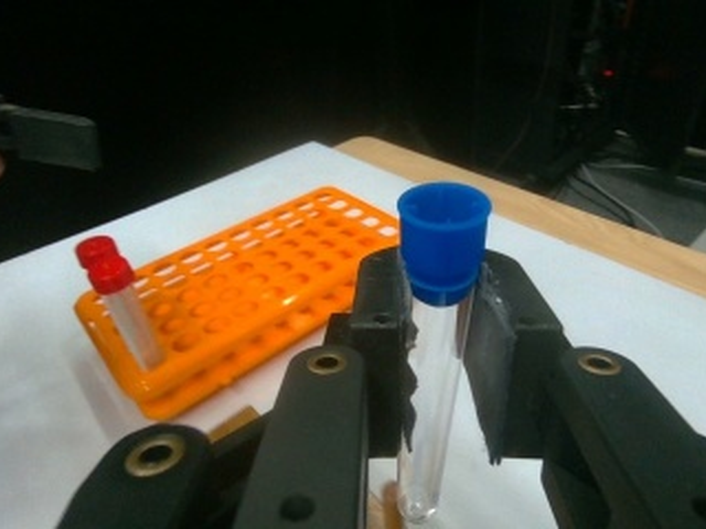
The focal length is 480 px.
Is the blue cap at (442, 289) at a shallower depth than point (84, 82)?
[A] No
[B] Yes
[B] Yes
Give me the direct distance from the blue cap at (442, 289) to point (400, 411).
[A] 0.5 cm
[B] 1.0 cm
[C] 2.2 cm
[C] 2.2 cm
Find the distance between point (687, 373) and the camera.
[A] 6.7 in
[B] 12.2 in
[B] 12.2 in
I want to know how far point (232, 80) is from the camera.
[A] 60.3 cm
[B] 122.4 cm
[B] 122.4 cm
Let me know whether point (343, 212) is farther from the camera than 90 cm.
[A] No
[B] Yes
[A] No
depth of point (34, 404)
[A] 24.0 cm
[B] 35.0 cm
[B] 35.0 cm
